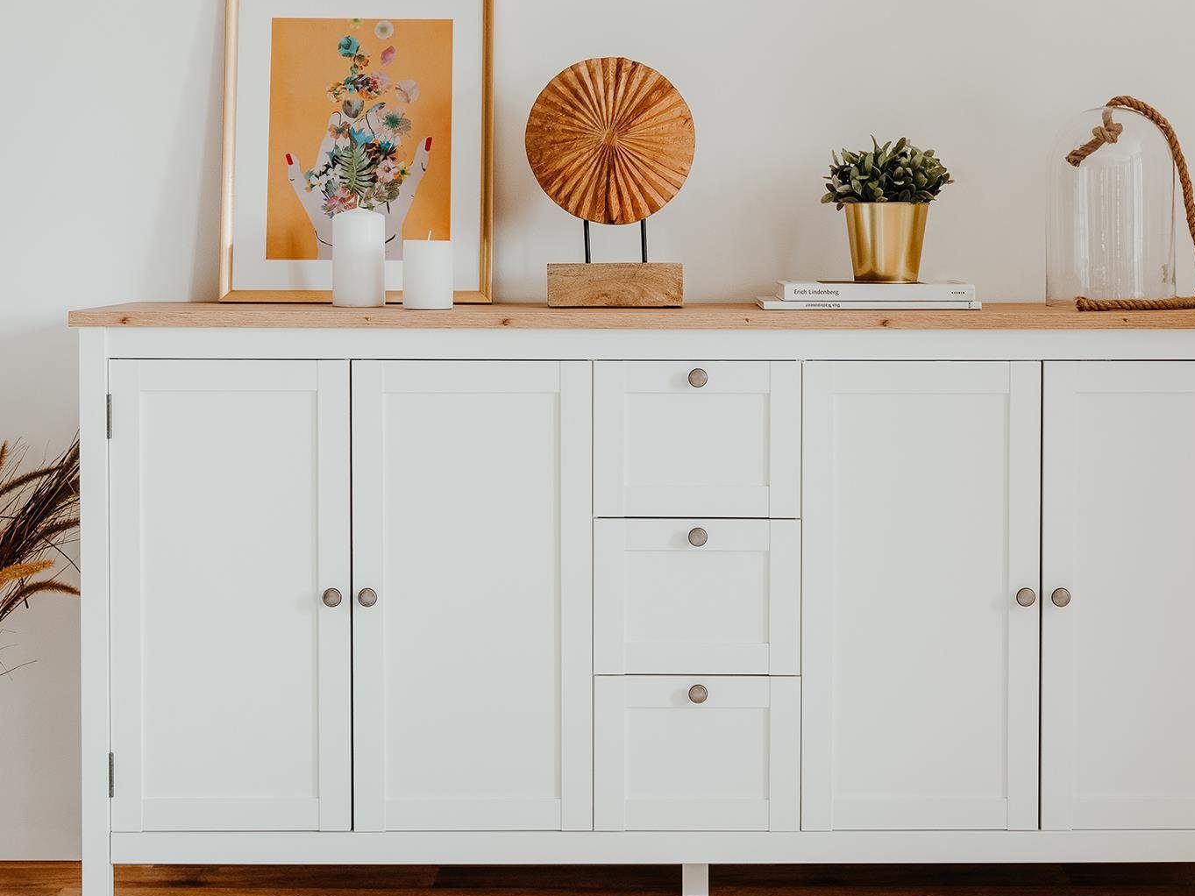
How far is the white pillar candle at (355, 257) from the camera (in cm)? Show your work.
Opposite edges: (358, 208), (358, 307)
Physical size: about 15.9 cm
Size in pixels = 307 - 208 = 99 px
Focal length: about 1270 px
Depth = focal length * physical size / size in pixels = 1270 * 15.9 / 99 = 204.0 cm
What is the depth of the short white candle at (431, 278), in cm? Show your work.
Opposite edges: (428, 238), (428, 309)
Physical size: about 11.3 cm
Size in pixels = 309 - 238 = 71 px
Depth = focal length * physical size / size in pixels = 1270 * 11.3 / 71 = 202.1 cm
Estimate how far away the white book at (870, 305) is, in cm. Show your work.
Opposite edges: (758, 302), (981, 304)
Physical size: about 35.0 cm
Size in pixels = sqrt((981 - 758)^2 + (304 - 302)^2) = 223 px
Depth = focal length * physical size / size in pixels = 1270 * 35.0 / 223 = 199.3 cm
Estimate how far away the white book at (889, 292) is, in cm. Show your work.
Opposite edges: (777, 291), (976, 291)
Physical size: about 31.2 cm
Size in pixels = 976 - 777 = 199 px
Depth = focal length * physical size / size in pixels = 1270 * 31.2 / 199 = 199.1 cm
